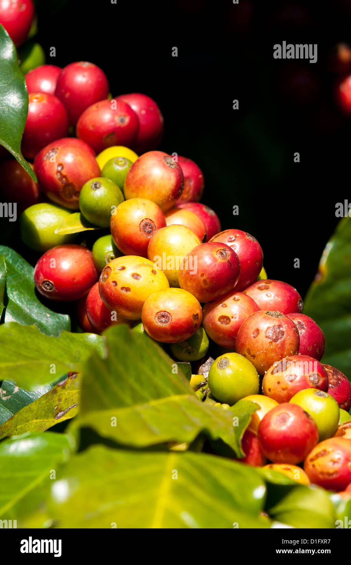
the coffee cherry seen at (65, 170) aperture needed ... 1.6 cm
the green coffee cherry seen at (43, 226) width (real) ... 1.2 cm
